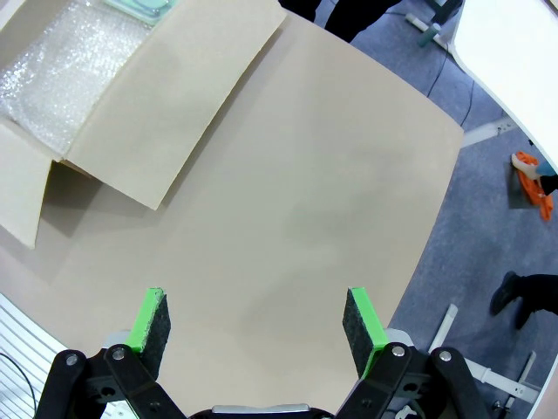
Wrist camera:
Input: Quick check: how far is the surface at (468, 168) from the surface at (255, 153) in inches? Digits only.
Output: 60.4
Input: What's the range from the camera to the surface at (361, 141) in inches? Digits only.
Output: 17.0
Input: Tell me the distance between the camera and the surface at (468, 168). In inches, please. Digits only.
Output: 58.8
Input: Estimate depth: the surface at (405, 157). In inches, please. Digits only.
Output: 17.5
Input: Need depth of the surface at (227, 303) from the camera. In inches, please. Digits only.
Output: 15.2
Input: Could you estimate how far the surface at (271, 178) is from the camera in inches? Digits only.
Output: 16.0
